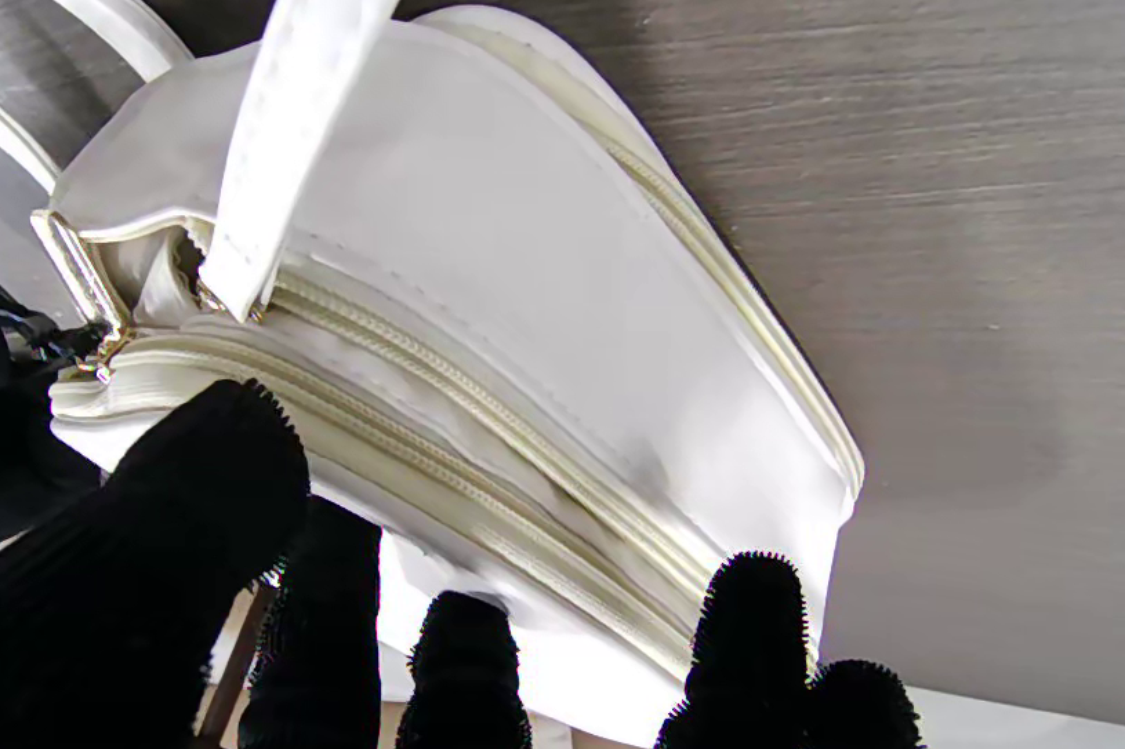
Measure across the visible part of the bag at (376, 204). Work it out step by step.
Physical span ≈ 12.4 cm
Edge pixels: (55, 430), (583, 60)
Apparent span = √((583 − 55)² + (430 − 60)²) = 645 px
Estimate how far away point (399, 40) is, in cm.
14.0
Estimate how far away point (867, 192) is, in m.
0.165
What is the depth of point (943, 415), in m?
0.229
